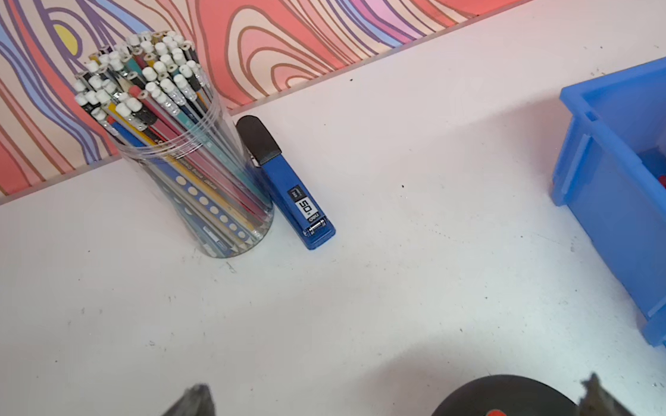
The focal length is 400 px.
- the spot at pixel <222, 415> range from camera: 34.4 centimetres
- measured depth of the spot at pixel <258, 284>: 40.3 centimetres
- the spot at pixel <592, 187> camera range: 32.1 centimetres
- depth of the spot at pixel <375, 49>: 59.4 centimetres
